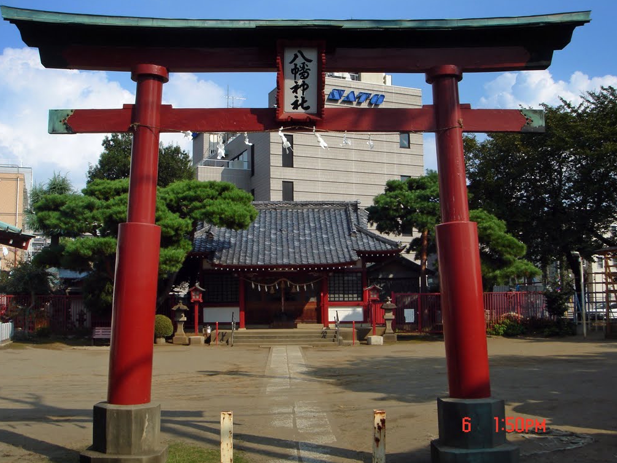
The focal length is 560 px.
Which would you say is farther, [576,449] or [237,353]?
[237,353]

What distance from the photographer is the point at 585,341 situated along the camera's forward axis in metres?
20.8

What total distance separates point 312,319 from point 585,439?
62.5 ft

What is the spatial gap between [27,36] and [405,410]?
7.98 meters

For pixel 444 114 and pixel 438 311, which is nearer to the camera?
pixel 444 114

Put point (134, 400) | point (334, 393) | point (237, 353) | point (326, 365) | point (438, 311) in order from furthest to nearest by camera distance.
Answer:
point (438, 311) → point (237, 353) → point (326, 365) → point (334, 393) → point (134, 400)

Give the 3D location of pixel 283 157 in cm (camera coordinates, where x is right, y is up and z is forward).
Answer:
(-172, 506, 3850)

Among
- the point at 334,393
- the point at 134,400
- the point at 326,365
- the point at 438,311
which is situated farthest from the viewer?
the point at 438,311

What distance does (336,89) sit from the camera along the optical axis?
126 feet

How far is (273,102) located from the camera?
4116cm

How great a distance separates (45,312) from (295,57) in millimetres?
21395

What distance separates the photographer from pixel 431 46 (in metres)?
7.38

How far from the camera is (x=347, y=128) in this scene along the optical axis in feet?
24.4

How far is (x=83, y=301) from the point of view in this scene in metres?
24.7

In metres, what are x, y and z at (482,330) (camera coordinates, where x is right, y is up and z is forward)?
(2.02, -1.15, 6.56)

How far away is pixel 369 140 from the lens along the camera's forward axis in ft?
29.2

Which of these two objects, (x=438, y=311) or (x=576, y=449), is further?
(x=438, y=311)

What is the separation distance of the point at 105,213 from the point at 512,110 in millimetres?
17001

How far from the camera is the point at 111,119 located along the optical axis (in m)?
7.30

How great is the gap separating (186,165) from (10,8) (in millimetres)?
33796

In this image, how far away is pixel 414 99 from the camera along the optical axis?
4143cm

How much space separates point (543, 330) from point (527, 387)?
1356 cm

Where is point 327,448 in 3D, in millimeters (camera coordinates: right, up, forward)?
(243, -2771, 7181)
